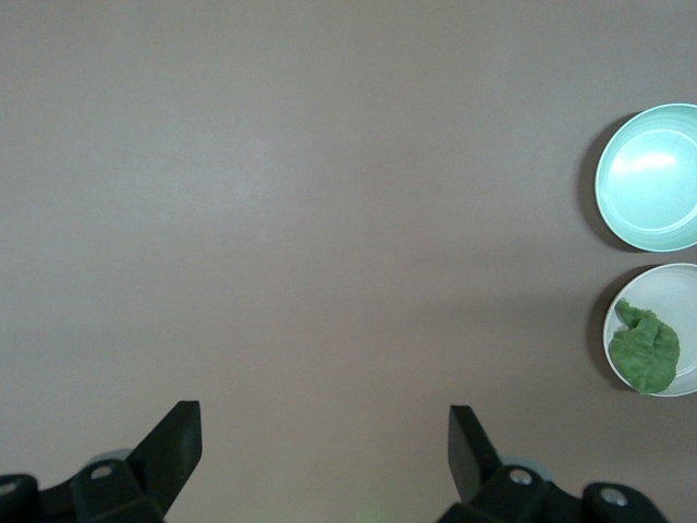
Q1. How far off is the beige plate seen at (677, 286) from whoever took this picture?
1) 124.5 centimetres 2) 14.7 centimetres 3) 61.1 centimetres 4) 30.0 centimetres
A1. 3)

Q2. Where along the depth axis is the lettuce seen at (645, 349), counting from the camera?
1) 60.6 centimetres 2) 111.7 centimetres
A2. 1)

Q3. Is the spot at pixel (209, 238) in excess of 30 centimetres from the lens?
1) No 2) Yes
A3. 2)

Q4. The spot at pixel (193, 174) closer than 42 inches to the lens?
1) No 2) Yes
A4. 2)

